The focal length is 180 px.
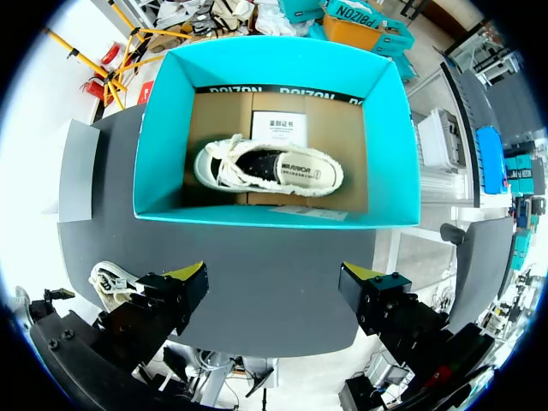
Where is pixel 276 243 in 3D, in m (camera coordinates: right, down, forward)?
(0.002, 0.079, 0.351)

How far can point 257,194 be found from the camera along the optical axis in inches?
13.56

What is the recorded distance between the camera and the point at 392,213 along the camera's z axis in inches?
10.28

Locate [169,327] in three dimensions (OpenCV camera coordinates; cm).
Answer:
(-4.5, 5.3, 5.4)

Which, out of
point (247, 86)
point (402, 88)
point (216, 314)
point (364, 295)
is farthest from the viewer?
point (216, 314)

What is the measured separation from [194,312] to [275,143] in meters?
0.417

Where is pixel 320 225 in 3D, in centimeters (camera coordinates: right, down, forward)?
(5.0, 2.4, 19.4)

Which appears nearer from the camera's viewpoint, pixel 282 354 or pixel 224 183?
pixel 224 183

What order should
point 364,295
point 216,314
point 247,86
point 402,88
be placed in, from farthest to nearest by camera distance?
1. point 216,314
2. point 247,86
3. point 402,88
4. point 364,295

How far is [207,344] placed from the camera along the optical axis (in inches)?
13.89

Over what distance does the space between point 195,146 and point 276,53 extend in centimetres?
24.3

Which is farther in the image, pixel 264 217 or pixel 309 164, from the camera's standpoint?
pixel 309 164

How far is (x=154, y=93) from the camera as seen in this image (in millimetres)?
195

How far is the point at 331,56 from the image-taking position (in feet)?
0.725

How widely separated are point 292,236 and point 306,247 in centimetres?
3.8

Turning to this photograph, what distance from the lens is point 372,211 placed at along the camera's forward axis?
12.75 inches

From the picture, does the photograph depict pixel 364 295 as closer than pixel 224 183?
Yes

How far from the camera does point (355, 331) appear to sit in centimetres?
35.7

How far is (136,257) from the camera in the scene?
34.7 centimetres

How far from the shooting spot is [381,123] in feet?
0.915

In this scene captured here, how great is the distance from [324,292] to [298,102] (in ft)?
1.368

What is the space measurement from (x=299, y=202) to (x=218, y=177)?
157mm

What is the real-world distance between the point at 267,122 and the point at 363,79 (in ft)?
0.724
